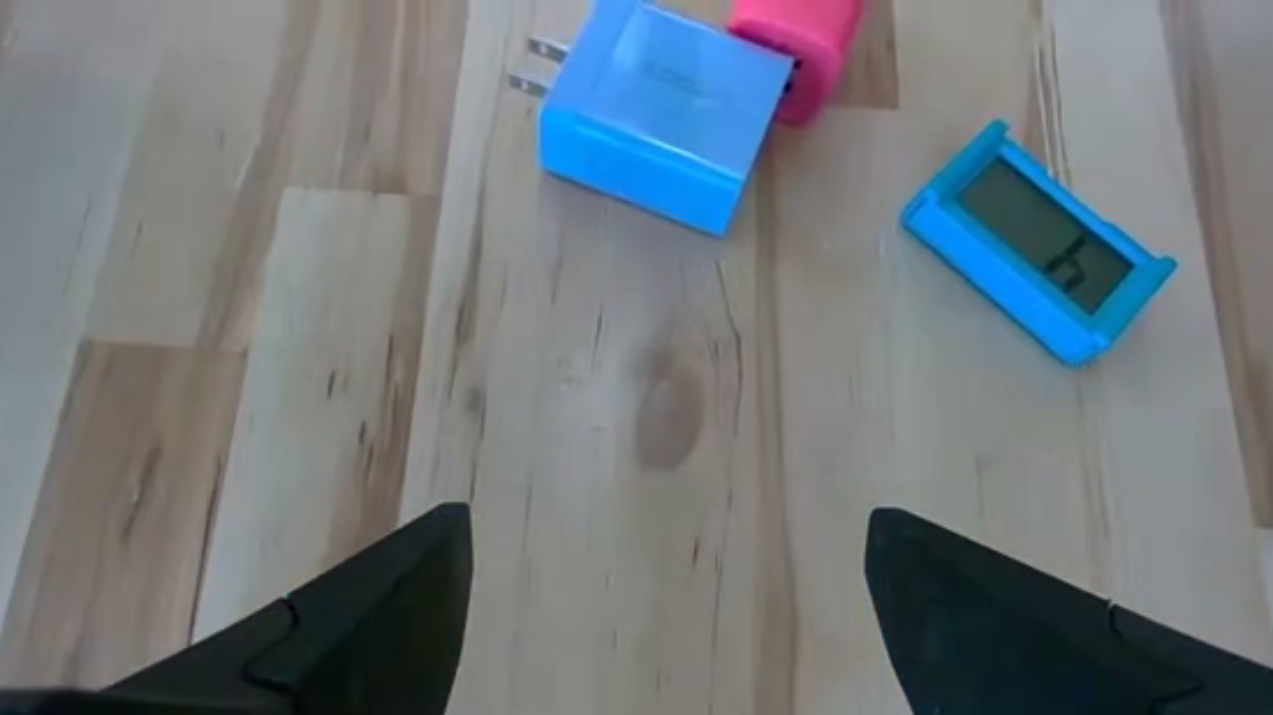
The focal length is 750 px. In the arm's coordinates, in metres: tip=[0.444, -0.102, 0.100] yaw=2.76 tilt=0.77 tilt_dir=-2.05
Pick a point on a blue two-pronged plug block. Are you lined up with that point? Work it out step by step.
Blue two-pronged plug block: pixel (658, 116)
Spot straight below the gripper: (617, 629)
Error right in the image ≈ 0.007 m
Error up in the image ≈ 0.118 m
Image right, in the arm's axes = (cos(yaw), sin(yaw)) = (cos(2.76), sin(2.76)) = (-0.928, 0.372)
Image up, in the arm's axes = (-sin(yaw), cos(yaw)) = (-0.372, -0.928)
Move = error right × image right + error up × image up = 0.007 × (-0.928, 0.372) + 0.118 × (-0.372, -0.928) = (-0.050, -0.107) m
Goal = tip + move = (0.444, -0.102) + (-0.050, -0.107) = (0.394, -0.209) m
Distance to move = √((-0.050)² + (-0.107)²) = 0.118 m
Lined up (within 0.02 m)? 0.118 ≥ 0.02, so no
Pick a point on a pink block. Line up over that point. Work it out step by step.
Pink block: pixel (797, 40)
Spot straight below the gripper: (617, 629)
Error right in the image ≈ 0.044 m
Error up in the image ≈ 0.140 m
Image right, in the arm's axes = (cos(yaw), sin(yaw)) = (cos(2.76), sin(2.76)) = (-0.928, 0.372)
Image up, in the arm's axes = (-sin(yaw), cos(yaw)) = (-0.372, -0.928)
Move = error right × image right + error up × image up = 0.044 × (-0.928, 0.372) + 0.140 × (-0.372, -0.928) = (-0.093, -0.114) m
Goal = tip + move = (0.444, -0.102) + (-0.093, -0.114) = (0.351, -0.216) m
Distance to move = √((-0.093)² + (-0.114)²) = 0.147 m
Lined up already (within 0.02 m)? 0.147 ≥ 0.02, so no
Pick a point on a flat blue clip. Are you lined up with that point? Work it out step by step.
Flat blue clip: pixel (1040, 241)
Spot straight below the gripper: (617, 629)
Error right in the image ≈ 0.113 m
Error up in the image ≈ 0.098 m
Image right, in the arm's axes = (cos(yaw), sin(yaw)) = (cos(2.76), sin(2.76)) = (-0.928, 0.372)
Image up, in the arm's axes = (-sin(yaw), cos(yaw)) = (-0.372, -0.928)
Move = error right × image right + error up × image up = 0.113 × (-0.928, 0.372) + 0.098 × (-0.372, -0.928) = (-0.141, -0.049) m
Goal = tip + move = (0.444, -0.102) + (-0.141, -0.049) = (0.303, -0.151) m
Distance to move = √((-0.141)² + (-0.049)²) = 0.149 m
Lined up (within 0.02 m)? 0.149 ≥ 0.02, so no
